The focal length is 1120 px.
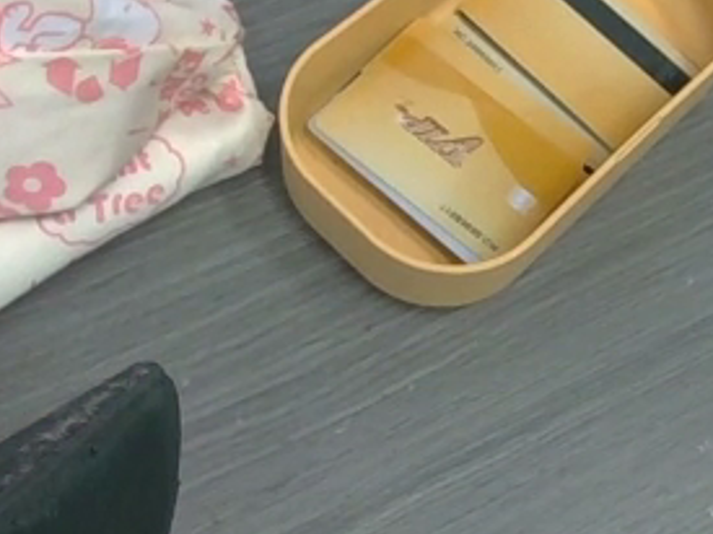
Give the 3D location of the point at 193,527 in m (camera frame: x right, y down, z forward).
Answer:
(-0.050, 0.082, 0.362)

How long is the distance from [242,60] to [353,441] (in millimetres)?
138

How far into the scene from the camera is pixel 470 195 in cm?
39.4

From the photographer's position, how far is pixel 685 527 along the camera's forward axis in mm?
370

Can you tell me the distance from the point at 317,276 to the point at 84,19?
0.391 ft

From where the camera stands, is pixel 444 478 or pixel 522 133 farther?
pixel 522 133

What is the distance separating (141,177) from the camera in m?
0.368

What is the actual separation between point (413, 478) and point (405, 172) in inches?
4.18

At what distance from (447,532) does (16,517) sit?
281 millimetres

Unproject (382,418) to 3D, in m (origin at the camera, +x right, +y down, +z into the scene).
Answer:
(0.010, 0.051, 0.379)

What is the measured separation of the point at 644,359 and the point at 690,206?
6.6 cm

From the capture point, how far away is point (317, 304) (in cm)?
39.4

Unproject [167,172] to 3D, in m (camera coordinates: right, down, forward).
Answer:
(-0.060, -0.031, 0.373)

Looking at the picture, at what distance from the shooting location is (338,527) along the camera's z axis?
365mm

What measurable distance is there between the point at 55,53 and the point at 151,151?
5.3cm

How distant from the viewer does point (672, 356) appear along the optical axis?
0.394 meters

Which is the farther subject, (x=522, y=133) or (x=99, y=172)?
(x=522, y=133)

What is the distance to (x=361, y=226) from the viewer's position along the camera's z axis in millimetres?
357

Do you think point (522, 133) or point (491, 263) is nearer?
point (491, 263)

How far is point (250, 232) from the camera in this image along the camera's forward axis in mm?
403

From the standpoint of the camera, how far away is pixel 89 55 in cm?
33.3
